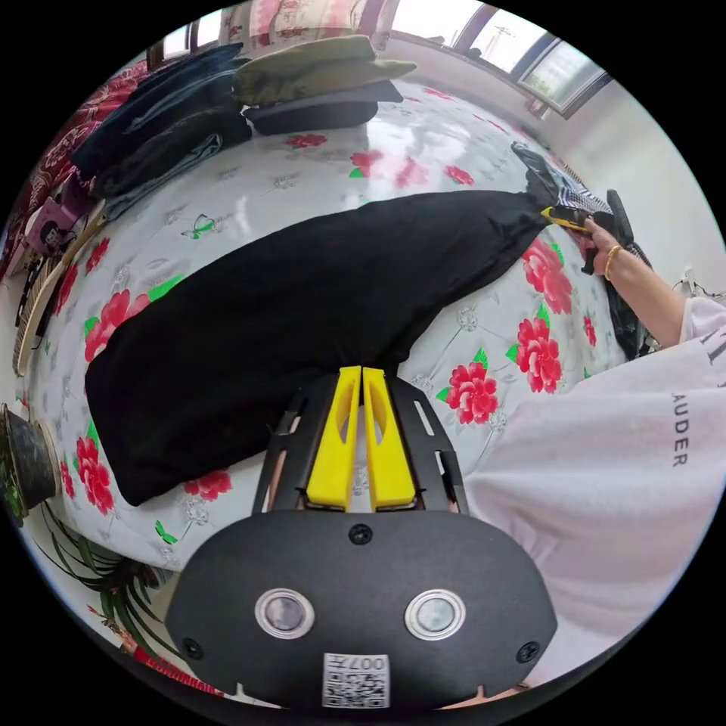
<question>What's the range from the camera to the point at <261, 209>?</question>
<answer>roughly 251 millimetres</answer>
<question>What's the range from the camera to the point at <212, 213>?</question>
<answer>roughly 234 millimetres</answer>
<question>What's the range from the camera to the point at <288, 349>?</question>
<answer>roughly 239 millimetres</answer>
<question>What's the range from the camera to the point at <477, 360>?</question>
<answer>roughly 280 millimetres</answer>
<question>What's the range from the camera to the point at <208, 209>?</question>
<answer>roughly 233 millimetres</answer>
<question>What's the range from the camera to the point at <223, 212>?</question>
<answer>roughly 238 millimetres</answer>
